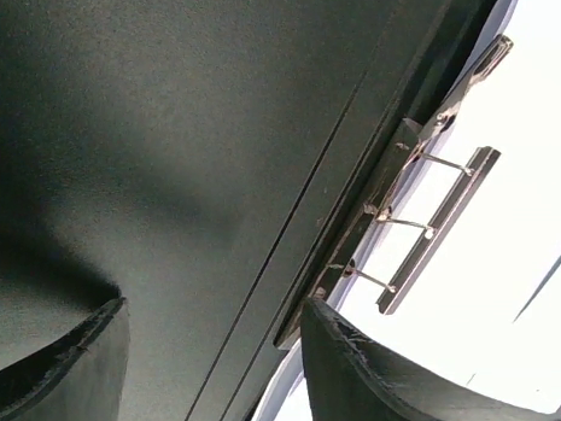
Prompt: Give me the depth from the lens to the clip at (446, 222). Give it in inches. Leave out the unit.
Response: 7.3

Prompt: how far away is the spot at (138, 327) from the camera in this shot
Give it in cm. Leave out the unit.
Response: 15.3

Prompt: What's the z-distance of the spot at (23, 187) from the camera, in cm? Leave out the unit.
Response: 11.0

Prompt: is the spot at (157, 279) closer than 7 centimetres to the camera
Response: no

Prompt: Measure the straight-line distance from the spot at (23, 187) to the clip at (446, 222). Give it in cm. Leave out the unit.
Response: 13.7

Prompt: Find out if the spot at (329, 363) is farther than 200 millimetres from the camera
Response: no

